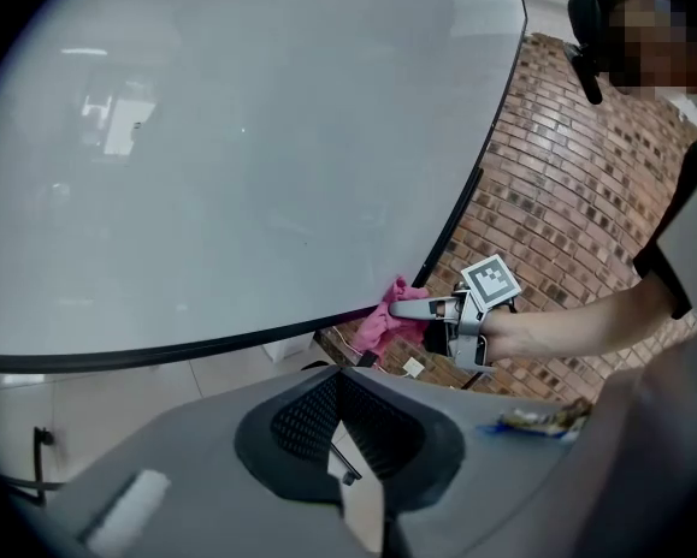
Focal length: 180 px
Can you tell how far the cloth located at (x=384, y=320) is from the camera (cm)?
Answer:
Roughly 30 centimeters from the viewpoint.
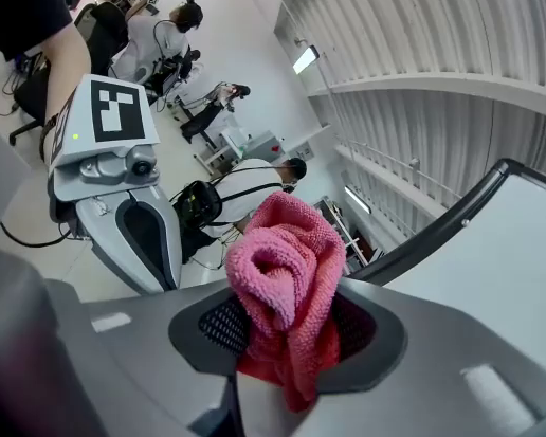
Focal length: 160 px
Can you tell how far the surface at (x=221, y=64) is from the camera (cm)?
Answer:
Roughly 223 centimeters from the viewpoint.
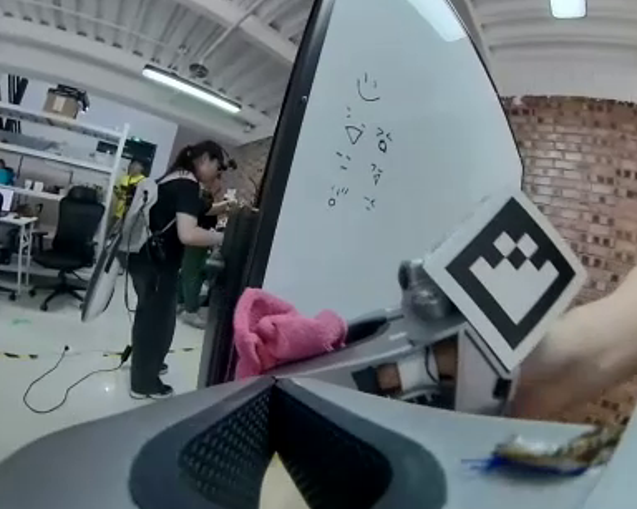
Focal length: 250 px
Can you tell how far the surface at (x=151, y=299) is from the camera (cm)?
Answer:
Roughly 106 centimeters from the viewpoint.
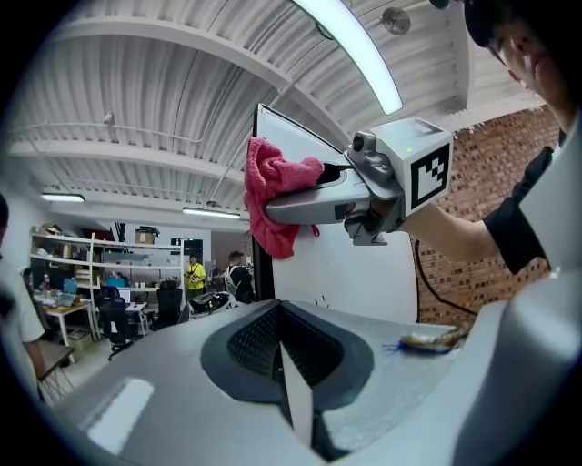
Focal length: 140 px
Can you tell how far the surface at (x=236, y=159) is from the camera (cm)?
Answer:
Roughly 174 centimeters from the viewpoint.
